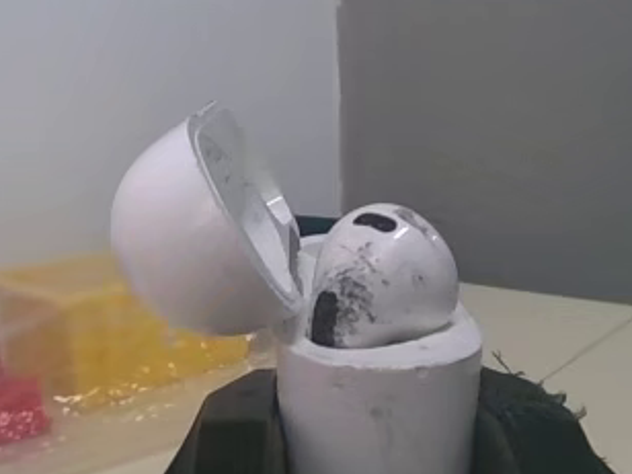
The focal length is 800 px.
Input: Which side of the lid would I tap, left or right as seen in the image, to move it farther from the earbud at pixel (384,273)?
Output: right
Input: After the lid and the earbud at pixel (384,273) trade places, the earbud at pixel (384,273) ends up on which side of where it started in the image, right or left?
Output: left
